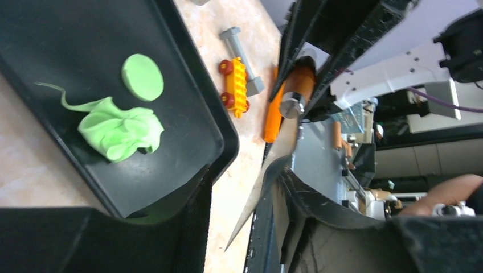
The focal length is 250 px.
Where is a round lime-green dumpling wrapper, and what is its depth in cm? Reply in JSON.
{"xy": [143, 79], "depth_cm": 32.3}
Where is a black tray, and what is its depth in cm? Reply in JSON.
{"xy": [69, 39], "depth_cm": 26.4}
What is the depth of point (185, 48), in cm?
38.5
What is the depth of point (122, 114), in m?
0.269
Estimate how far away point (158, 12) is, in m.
0.368
